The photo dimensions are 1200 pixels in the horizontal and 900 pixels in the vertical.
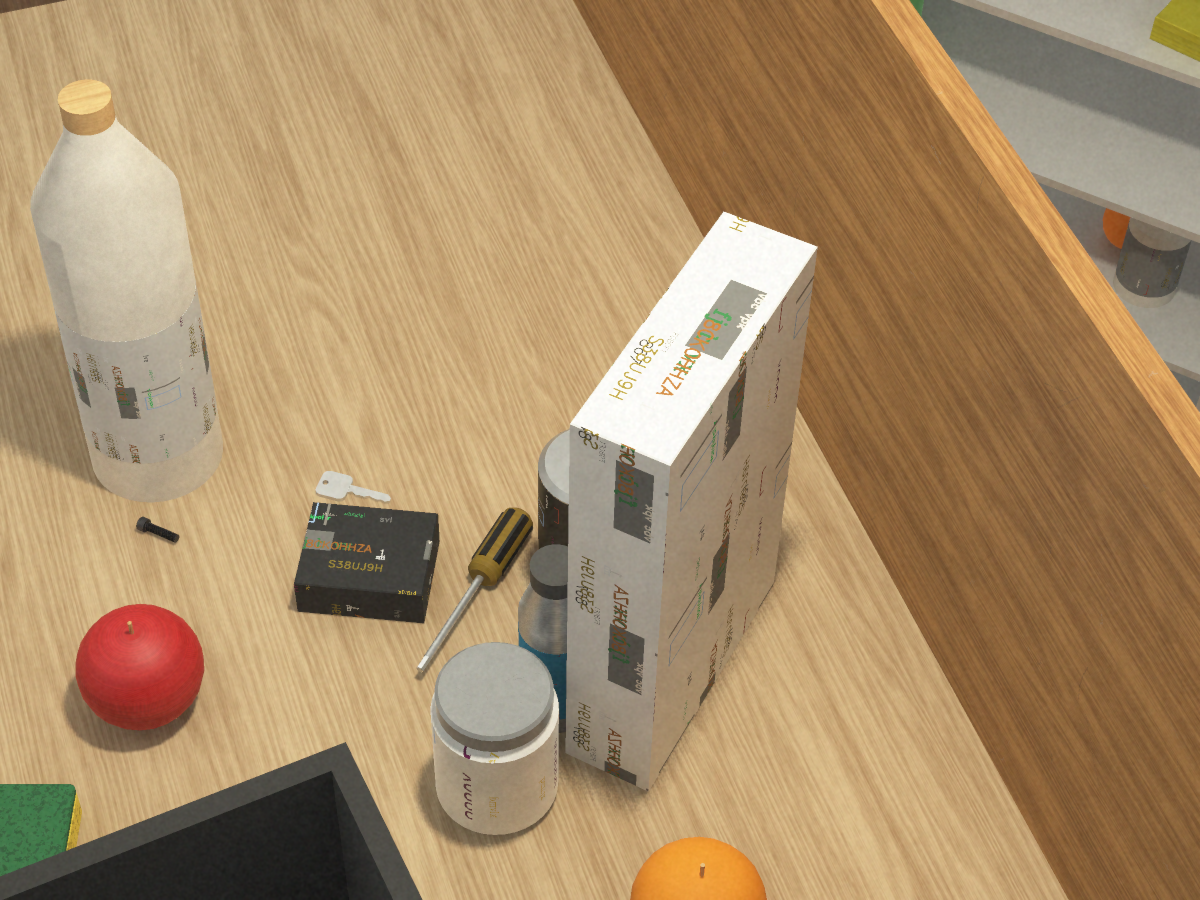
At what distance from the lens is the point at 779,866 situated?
129.8cm

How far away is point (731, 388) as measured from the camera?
3.764 feet

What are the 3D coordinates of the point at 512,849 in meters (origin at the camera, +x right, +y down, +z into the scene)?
(-0.051, 0.235, 1.302)

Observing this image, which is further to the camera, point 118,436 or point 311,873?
point 118,436

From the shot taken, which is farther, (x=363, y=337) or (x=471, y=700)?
(x=363, y=337)

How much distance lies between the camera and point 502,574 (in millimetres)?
1421

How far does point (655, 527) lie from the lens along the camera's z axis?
1.139 m

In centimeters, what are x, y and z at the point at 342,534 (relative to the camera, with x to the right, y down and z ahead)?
(-16.4, 5.4, 141.3)

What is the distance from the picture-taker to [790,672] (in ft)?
4.551

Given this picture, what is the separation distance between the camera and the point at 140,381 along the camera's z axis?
1.377 m

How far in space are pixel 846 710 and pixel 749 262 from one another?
1.069 feet

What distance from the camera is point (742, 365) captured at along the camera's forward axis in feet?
3.773

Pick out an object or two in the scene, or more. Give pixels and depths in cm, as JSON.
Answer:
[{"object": "jar", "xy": [495, 738], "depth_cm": 123.0}, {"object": "box", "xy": [681, 495], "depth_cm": 113.8}]

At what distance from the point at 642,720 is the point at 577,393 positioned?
0.328 metres

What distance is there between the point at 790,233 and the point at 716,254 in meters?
0.274

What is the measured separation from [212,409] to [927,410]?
0.470m

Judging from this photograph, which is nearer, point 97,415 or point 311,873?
point 311,873

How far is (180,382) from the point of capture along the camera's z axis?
1.396 m
